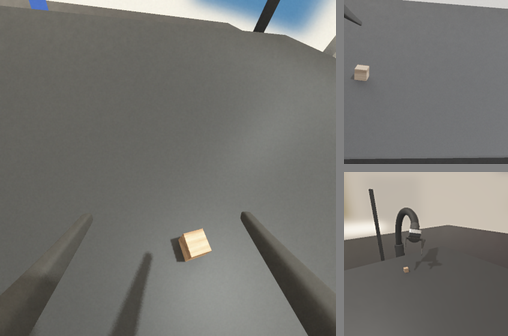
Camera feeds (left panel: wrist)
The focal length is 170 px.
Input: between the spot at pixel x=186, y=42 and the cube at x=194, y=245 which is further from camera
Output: The spot at pixel x=186, y=42.
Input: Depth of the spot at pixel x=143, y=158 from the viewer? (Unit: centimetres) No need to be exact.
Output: 27 cm.
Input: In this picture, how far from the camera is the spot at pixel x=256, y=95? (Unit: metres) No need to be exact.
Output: 0.50 m.
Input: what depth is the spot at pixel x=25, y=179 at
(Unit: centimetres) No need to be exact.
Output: 21 cm.
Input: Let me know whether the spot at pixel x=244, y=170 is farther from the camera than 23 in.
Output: No.
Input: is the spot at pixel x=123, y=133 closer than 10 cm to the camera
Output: No.
